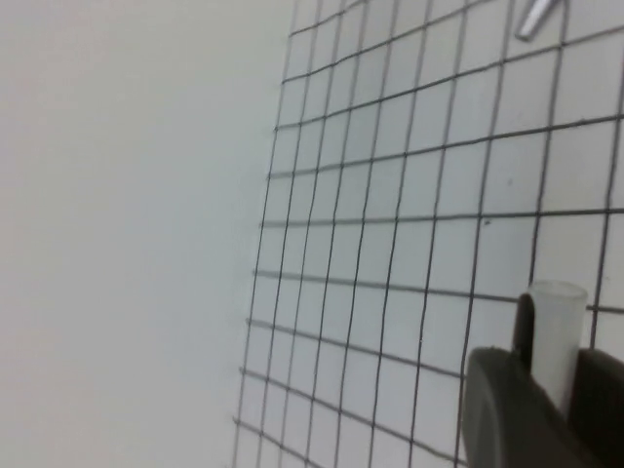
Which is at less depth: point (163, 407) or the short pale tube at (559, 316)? The short pale tube at (559, 316).
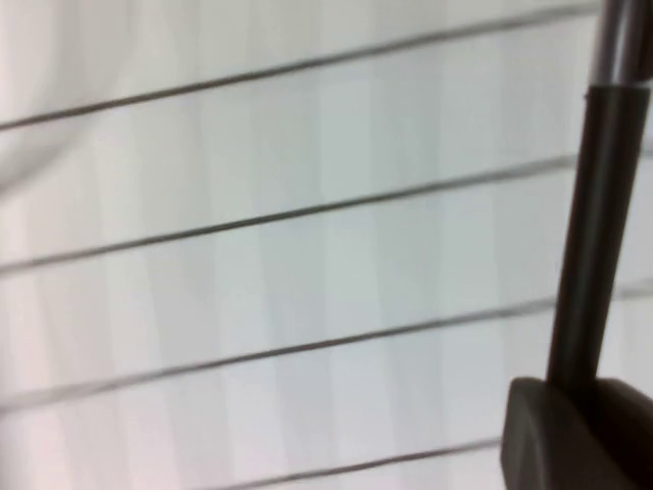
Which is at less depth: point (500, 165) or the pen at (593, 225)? The pen at (593, 225).
